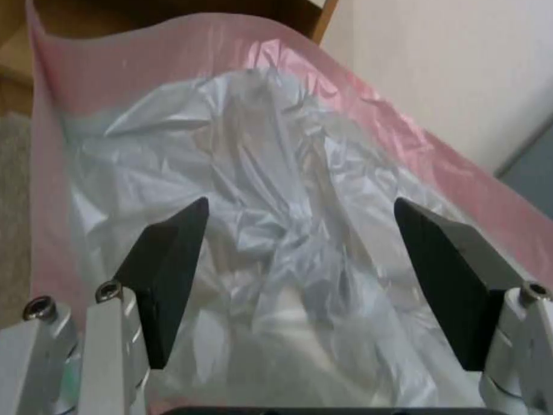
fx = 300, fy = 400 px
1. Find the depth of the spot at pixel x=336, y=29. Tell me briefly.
The depth is 70.9 centimetres.
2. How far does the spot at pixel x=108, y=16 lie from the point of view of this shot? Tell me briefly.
Close to 53.2 centimetres.
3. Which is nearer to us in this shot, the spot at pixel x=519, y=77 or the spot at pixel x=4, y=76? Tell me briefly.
The spot at pixel x=4, y=76 is closer to the camera.
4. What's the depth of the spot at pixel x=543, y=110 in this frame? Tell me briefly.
Close to 86.7 centimetres.
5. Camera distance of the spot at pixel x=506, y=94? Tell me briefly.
Around 83.0 centimetres.
